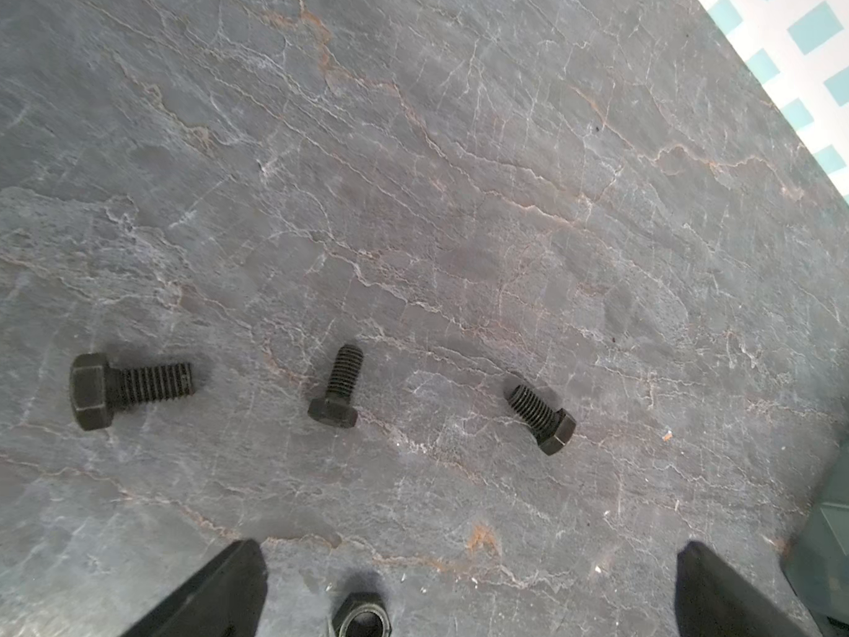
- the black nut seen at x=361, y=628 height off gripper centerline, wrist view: 9.3 centimeters down
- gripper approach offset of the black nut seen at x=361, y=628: 4.2 centimeters
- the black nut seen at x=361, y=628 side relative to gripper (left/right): left
